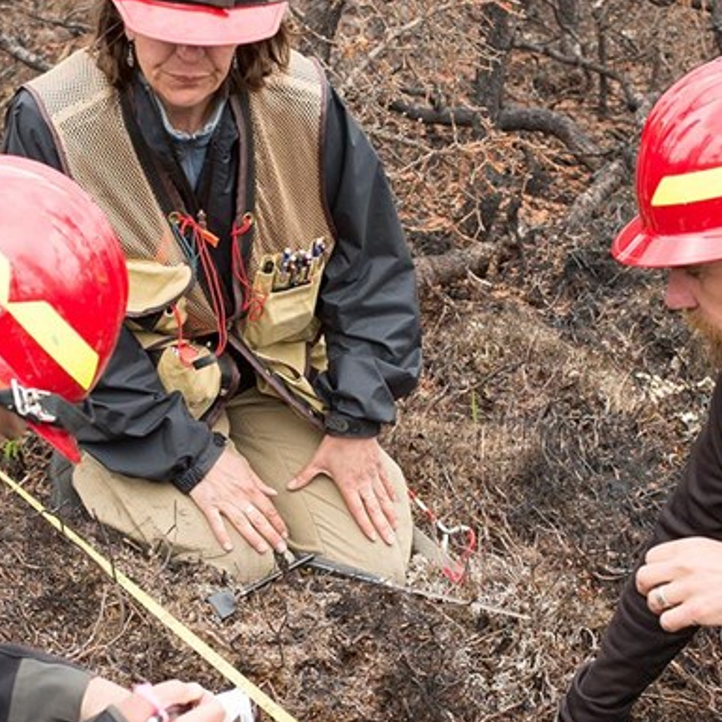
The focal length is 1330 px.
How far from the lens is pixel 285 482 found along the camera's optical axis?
4.11 meters

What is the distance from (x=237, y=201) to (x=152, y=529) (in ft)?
3.18

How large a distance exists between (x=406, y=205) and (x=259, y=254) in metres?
1.66

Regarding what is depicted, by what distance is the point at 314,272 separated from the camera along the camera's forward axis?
12.8 feet

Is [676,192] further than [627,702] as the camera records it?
No

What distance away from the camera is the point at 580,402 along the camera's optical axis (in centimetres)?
465

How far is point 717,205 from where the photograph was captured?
2589mm

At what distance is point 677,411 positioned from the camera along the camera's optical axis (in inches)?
185

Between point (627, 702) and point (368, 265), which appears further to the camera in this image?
point (368, 265)

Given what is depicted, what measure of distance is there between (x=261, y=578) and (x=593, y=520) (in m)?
1.06

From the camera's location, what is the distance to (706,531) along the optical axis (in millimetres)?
3077

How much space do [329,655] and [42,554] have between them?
0.92 metres

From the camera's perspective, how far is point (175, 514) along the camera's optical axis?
3.79 m

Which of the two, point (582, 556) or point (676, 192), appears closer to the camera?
point (676, 192)

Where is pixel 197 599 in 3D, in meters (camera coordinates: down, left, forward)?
(0.66, 0.45, 3.63)

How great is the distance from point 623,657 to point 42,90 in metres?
2.07

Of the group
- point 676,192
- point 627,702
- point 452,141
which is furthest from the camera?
point 452,141

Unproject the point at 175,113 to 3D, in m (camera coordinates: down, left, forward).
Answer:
(-0.66, 0.49, 3.56)

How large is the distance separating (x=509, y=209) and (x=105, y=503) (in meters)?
2.25

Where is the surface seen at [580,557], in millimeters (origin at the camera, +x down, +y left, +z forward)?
(595, -661, 4035)

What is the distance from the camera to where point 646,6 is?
7483mm

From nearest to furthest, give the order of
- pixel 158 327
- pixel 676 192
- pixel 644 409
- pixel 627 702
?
pixel 676 192 → pixel 627 702 → pixel 158 327 → pixel 644 409

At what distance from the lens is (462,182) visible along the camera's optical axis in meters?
5.12
